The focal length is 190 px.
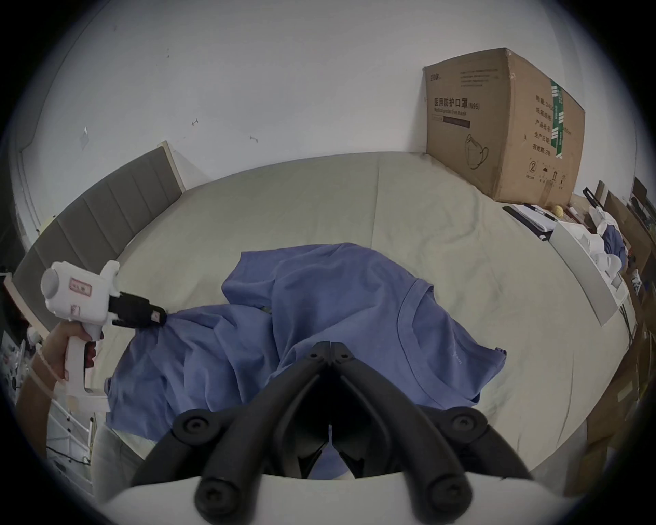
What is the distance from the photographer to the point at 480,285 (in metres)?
0.236

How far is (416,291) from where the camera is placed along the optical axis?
0.204 metres

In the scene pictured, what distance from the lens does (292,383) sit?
68 millimetres

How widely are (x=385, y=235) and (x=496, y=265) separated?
0.216m

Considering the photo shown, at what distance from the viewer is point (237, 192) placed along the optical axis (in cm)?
66.1

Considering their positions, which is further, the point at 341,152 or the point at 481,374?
the point at 341,152

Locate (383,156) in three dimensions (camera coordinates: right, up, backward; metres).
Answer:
(0.260, 0.497, -0.798)

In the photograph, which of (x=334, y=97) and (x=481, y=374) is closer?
(x=481, y=374)

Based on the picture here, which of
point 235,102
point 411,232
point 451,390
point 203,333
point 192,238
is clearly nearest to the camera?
point 451,390

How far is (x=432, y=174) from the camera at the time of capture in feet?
1.899

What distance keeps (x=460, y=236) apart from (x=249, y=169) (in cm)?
106.7

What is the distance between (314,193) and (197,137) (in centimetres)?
92.4

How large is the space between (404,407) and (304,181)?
661mm

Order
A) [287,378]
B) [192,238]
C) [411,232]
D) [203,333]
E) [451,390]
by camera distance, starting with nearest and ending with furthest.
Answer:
[287,378]
[451,390]
[203,333]
[411,232]
[192,238]

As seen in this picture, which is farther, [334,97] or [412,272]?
[334,97]

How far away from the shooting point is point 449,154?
644 mm

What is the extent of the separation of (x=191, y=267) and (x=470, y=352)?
1.628ft

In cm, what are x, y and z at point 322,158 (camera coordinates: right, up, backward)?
(-2.4, 50.5, -85.5)

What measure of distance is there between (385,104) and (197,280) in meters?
1.052

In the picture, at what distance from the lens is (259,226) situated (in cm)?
42.8

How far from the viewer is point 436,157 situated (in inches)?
30.19

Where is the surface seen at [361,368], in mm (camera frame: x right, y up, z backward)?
(15, -47, -78)

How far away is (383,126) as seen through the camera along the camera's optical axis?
31.59 inches
